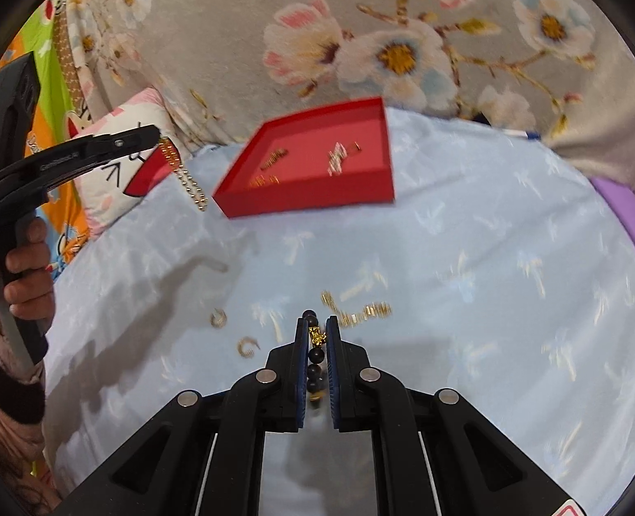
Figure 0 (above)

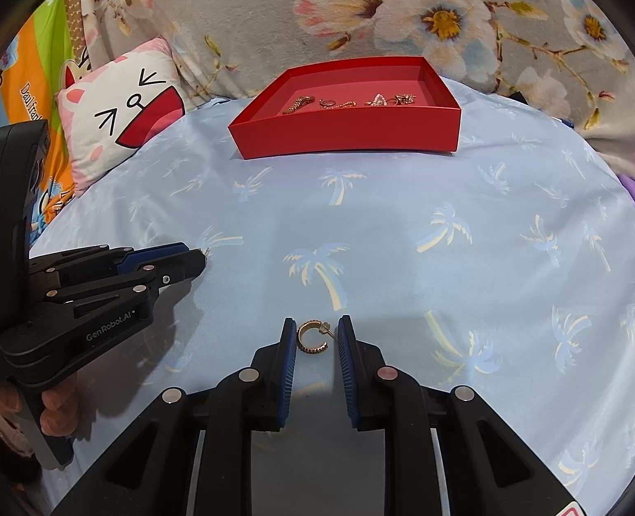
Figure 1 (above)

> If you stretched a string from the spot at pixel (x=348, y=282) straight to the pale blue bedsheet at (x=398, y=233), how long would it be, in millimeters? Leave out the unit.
52
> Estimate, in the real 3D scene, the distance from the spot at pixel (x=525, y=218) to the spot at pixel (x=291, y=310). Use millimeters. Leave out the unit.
200
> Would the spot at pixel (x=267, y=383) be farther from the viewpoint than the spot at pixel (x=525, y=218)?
No
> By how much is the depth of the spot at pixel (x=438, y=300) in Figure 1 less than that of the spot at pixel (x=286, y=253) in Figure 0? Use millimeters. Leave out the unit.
151
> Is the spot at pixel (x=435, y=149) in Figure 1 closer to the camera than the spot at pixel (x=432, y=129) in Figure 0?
Yes
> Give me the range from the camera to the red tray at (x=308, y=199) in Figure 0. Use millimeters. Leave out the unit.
307
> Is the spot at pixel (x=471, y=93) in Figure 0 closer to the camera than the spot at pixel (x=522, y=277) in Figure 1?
No
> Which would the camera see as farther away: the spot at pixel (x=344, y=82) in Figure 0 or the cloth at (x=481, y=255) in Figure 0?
spot at pixel (x=344, y=82) in Figure 0
